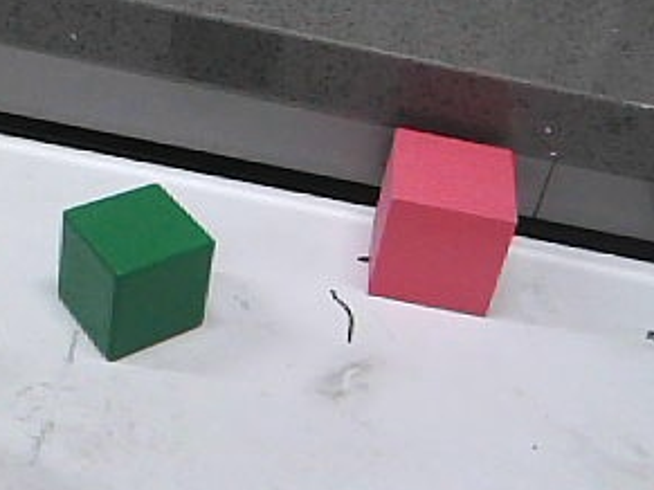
Based on this photo, what's the distance between the surface at (194,461) and the surface at (187,414)? Give it in centimetres. Number only. 2.4
what is distance of the surface at (459,300) to the camera
Give it in centimetres. Number only. 53.4
Under 40 centimeters from the camera, the surface at (598,37)? no
distance from camera to the surface at (201,327)? Give it in centimetres. Number only. 50.2
Is the surface at (214,286) located more distant from the camera compared to the surface at (194,461)? yes
Which one is less deep in the scene, the surface at (187,414) or the surface at (340,198)? surface at (187,414)
How far would I have to move to get from the surface at (214,286) to the surface at (340,198) in a straight line? Give it in centimetres. Number only. 10.4
